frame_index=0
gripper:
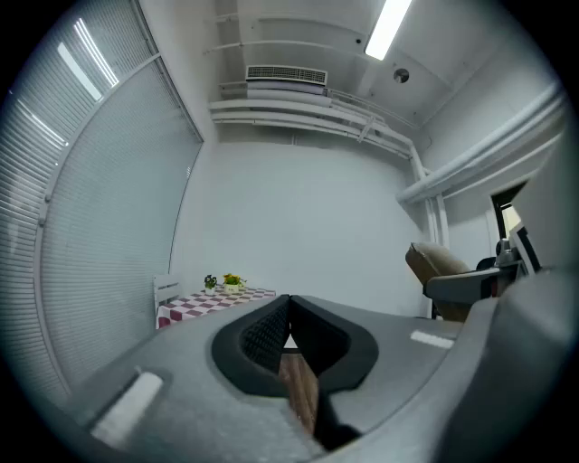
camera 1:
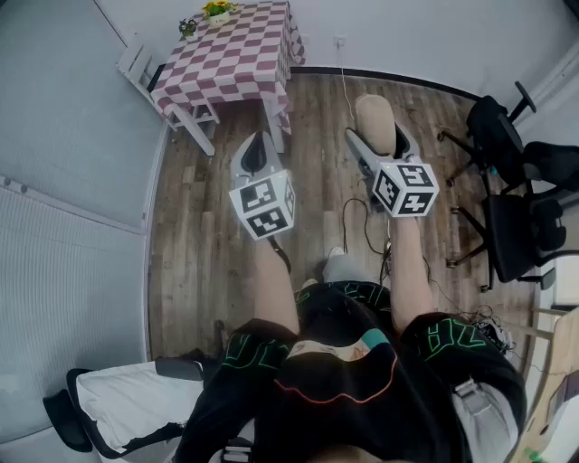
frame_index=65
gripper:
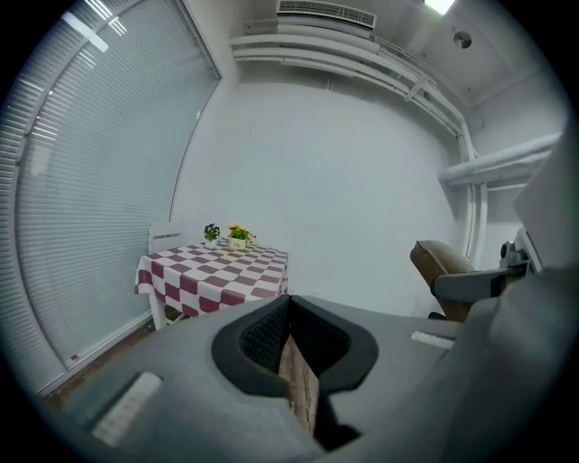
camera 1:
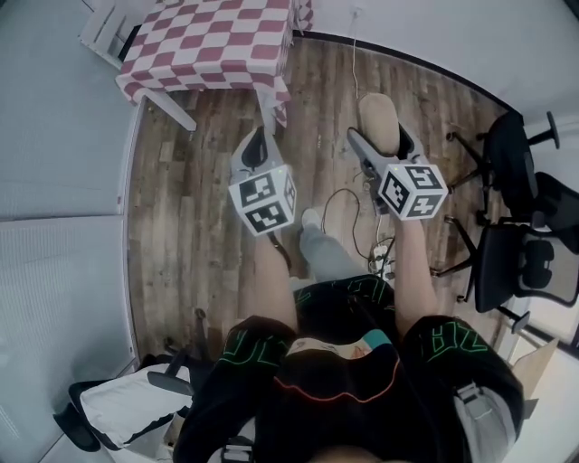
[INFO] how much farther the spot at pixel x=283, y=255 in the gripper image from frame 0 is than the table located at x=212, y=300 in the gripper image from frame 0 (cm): 63
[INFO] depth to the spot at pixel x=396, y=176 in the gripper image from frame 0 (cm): 188
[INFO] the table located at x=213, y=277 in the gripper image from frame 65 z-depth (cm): 47
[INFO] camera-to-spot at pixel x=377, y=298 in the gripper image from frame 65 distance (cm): 127
